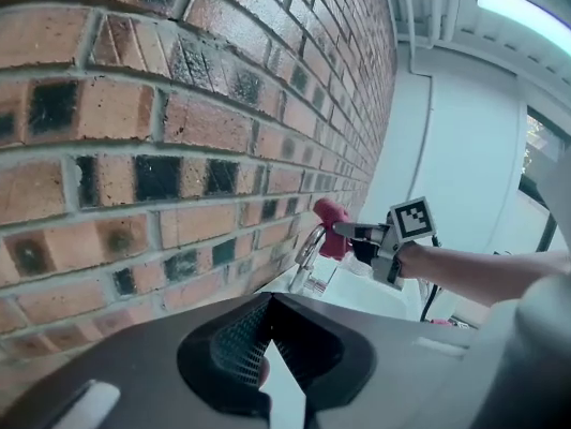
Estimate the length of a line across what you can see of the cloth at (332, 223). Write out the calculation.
Actual span ≈ 13.1 cm
Endpoints: (329, 200), (338, 259)
Apparent span = sqrt((338 - 329)^2 + (259 - 200)^2) = 60 px
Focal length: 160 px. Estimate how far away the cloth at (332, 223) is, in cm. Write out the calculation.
Distance from the camera = focal length * actual span / apparent span = 160 * 13.1 / 60 = 34.9 cm
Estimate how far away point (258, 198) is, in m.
0.27
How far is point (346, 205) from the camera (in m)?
0.83
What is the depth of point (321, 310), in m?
0.08
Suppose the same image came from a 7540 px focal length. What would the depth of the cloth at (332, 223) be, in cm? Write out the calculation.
Distance from the camera = focal length * actual span / apparent span = 7540 * 13.1 / 60 = 1646.2 cm
